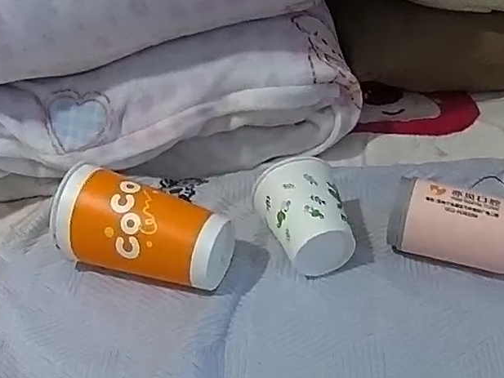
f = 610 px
<question>With the gripper camera view in mind, would the small white leaf-print cup at (305, 225) be wider than 14 cm? Reply YES or NO.</question>
<answer>NO</answer>
<question>The orange CoCo cup at (143, 238) is fixed in place; which horizontal direction should the small white leaf-print cup at (305, 225) be shifted to reach it?</question>
<answer>left</answer>
<question>To reach the small white leaf-print cup at (305, 225), which way would the pink cup at (463, 225) need to slide across the image, right or left?</question>
<answer>left</answer>
